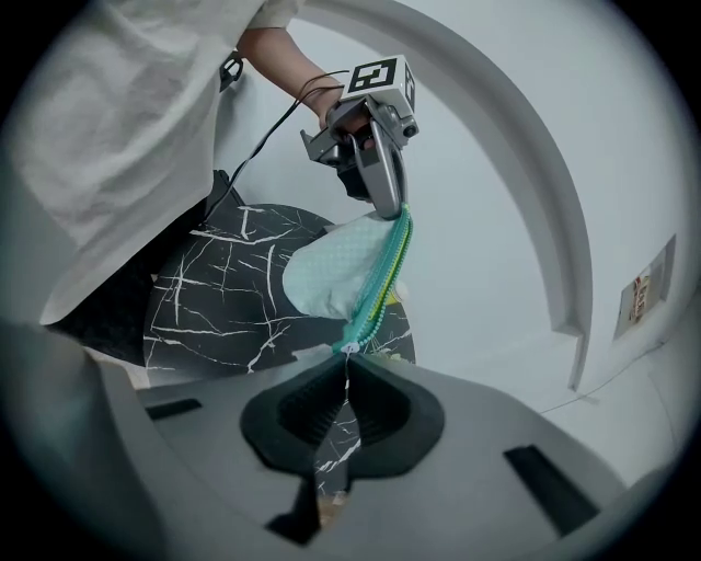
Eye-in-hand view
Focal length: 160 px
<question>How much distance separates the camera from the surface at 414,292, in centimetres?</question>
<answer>74.0 centimetres.</answer>
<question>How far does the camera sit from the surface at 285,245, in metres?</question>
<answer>0.423 metres.</answer>
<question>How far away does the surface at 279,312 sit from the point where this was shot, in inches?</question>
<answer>13.0 inches.</answer>
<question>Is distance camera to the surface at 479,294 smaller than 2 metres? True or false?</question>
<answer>True.</answer>
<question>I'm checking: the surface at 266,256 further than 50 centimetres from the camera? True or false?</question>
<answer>False.</answer>
